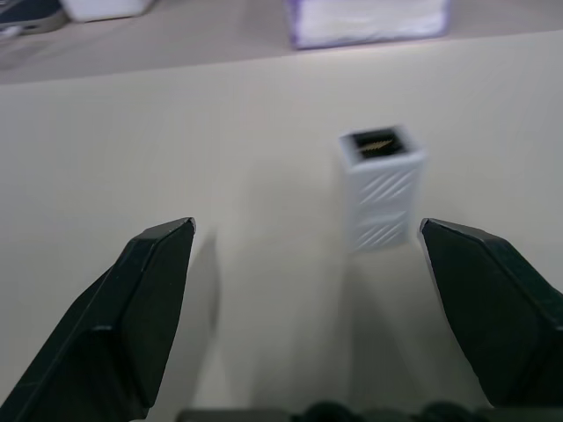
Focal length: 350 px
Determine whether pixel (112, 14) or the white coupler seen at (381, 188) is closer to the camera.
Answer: The white coupler seen at (381, 188).
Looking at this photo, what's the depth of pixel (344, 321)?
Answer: 96 mm.
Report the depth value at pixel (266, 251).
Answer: 116 mm.
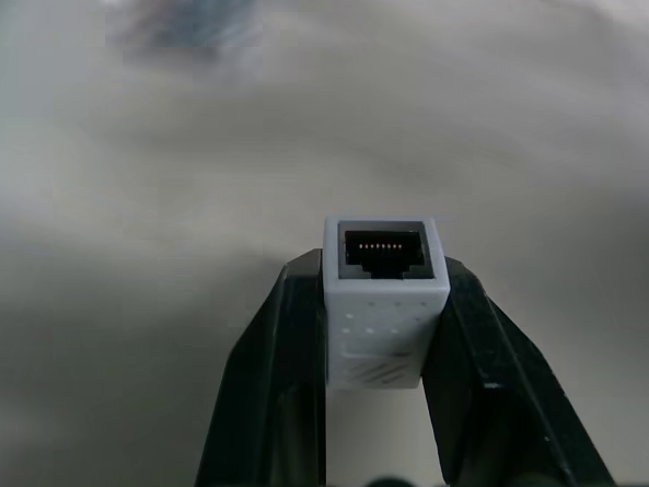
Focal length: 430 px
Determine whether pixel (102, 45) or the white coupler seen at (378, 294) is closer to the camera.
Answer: The white coupler seen at (378, 294).
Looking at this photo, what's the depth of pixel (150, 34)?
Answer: 155 mm.
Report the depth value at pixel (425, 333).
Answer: 75 mm.
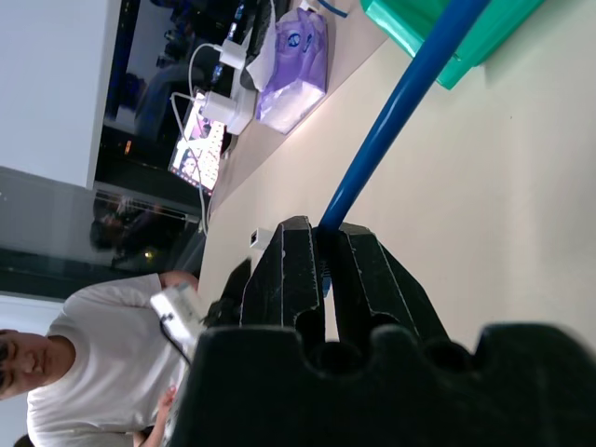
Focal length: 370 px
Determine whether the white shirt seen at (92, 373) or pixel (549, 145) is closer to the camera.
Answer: Pixel (549, 145).
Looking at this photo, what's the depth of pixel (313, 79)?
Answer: 399 mm.
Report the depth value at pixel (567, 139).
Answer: 160 mm.
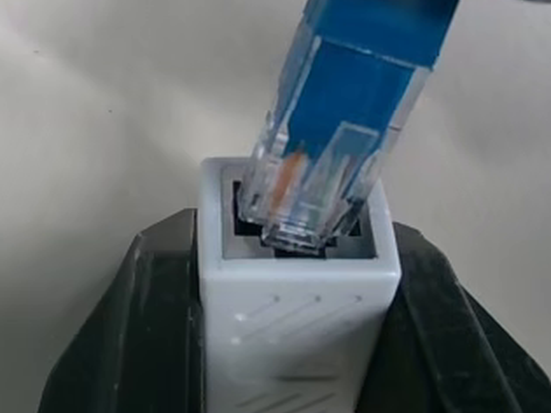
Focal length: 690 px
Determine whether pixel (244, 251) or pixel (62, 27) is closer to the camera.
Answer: Pixel (244, 251).
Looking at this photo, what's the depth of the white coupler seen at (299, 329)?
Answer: 75 mm.
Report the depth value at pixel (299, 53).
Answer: 64 mm.
